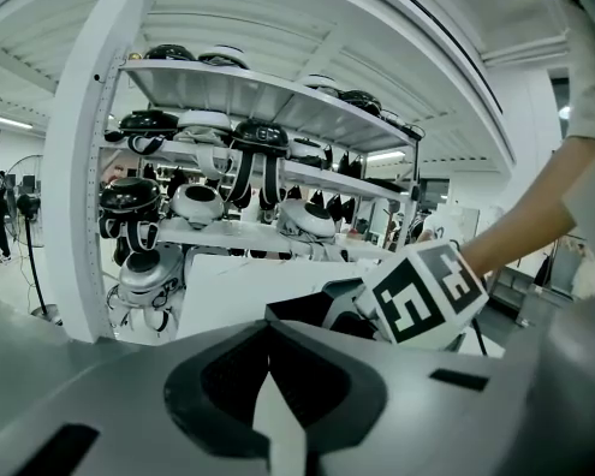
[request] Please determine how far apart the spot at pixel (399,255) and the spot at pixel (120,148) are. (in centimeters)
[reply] 105.0 centimetres.
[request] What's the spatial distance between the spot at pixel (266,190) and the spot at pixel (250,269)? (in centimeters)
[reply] 41.6 centimetres.
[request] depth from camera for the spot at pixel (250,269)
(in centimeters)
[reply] 53.0 centimetres.
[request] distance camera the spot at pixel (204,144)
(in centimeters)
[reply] 67.7 centimetres.
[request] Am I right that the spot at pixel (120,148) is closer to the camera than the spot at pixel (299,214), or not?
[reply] Yes.
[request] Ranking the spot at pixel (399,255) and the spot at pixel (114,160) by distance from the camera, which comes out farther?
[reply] The spot at pixel (114,160).
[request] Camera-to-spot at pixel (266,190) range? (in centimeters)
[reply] 80.2 centimetres.
